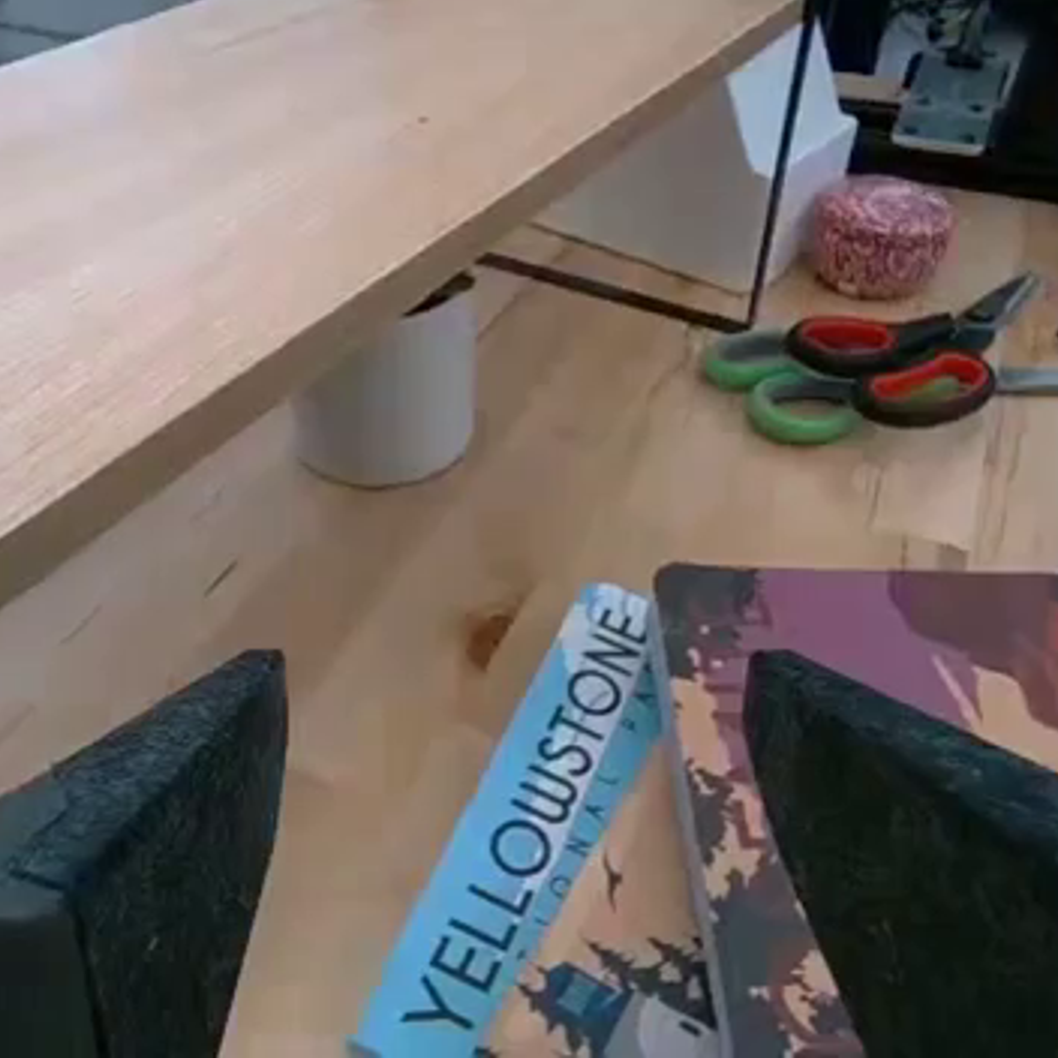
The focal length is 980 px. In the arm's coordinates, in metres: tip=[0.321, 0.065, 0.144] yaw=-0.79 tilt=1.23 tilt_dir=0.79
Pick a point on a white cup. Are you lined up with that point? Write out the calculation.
White cup: pixel (386, 392)
Spot straight below the gripper: (524, 747)
Error right in the picture ≈ -0.032 m
Error up in the picture ≈ 0.232 m
Picture right, in the arm's axes = (cos(yaw), sin(yaw)) = (cos(-0.79), sin(-0.79)) = (0.704, -0.710)
Picture up, in the arm's axes = (-sin(yaw), cos(yaw)) = (0.710, 0.704)
Move = error right × picture right + error up × picture up = -0.032 × (0.704, -0.710) + 0.232 × (0.710, 0.704) = (0.142, 0.186) m
Goal = tip + move = (0.321, 0.065) + (0.142, 0.186) = (0.463, 0.251) m
Length of the move = √(0.142² + 0.186²) = 0.234 m
Lined up (within 0.02 m)? 0.234 ≥ 0.02, so no
